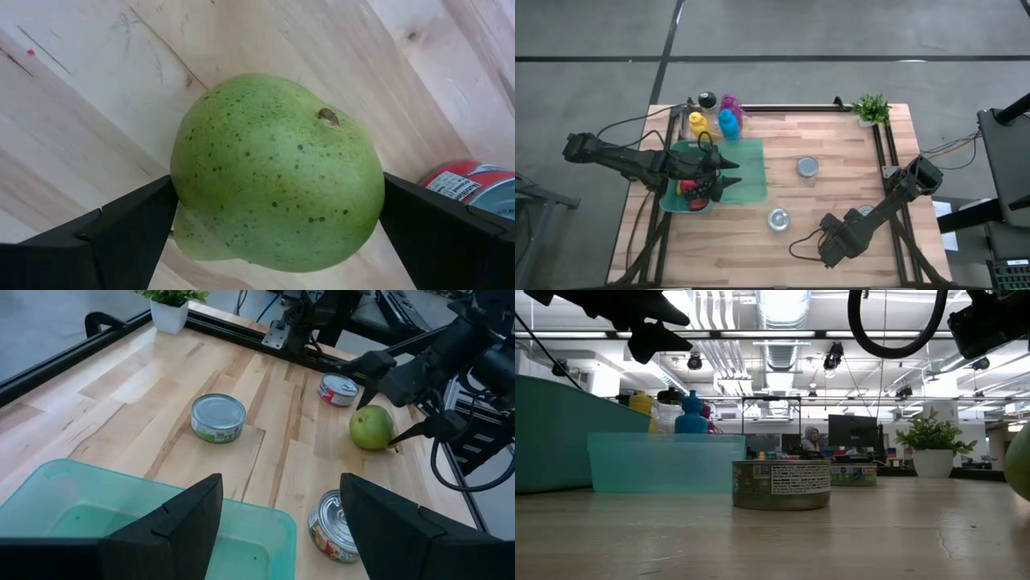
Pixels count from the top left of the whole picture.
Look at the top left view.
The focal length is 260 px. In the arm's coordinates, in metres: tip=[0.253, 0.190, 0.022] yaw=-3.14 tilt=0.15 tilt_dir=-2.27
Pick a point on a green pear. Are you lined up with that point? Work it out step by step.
Green pear: pixel (277, 172)
Where the gripper would land: (281, 187)
Gap right in the image: about -0.007 m
Gap up in the image: about 0.017 m
Image right, in the arm's axes = (cos(yaw), sin(yaw)) = (cos(-3.14), sin(-3.14)) = (-1.000, -0.002)
Image up, in the arm's axes = (-sin(yaw), cos(yaw)) = (0.002, -1.000)
Move = gap right * image right + gap up * image up = -0.007 * (-1.000, -0.002) + 0.017 * (0.002, -1.000) = (0.007, -0.017) m
Target = tip + move = (0.253, 0.190) + (0.007, -0.017) = (0.260, 0.173) m
Distance to move = sqrt(0.007^2 + (-0.017)^2) = 0.018 m
Lined up (within 0.02 m)? 0.018 < 0.02, so yes
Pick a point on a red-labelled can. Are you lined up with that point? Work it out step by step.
Red-labelled can: pixel (471, 193)
Where the gripper would land: (281, 187)
Gap right in the image: about 0.103 m
Gap up in the image: about -0.012 m
Image right, in the arm's axes = (cos(yaw), sin(yaw)) = (cos(-3.14), sin(-3.14)) = (-1.000, -0.002)
Image up, in the arm's axes = (-sin(yaw), cos(yaw)) = (0.002, -1.000)
Move = gap right * image right + gap up * image up = 0.103 * (-1.000, -0.002) + (-0.012) * (0.002, -1.000) = (-0.103, 0.012) m
Target = tip + move = (0.253, 0.190) + (-0.103, 0.012) = (0.150, 0.202) m
Distance to move = sqrt((-0.103)^2 + 0.012^2) = 0.104 m
Lined up (within 0.02 m)? 0.104 >= 0.02, so no
